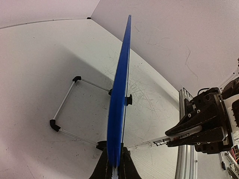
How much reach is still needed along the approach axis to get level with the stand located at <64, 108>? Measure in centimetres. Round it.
15 centimetres
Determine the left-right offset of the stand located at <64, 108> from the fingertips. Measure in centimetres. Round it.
left: 11 centimetres
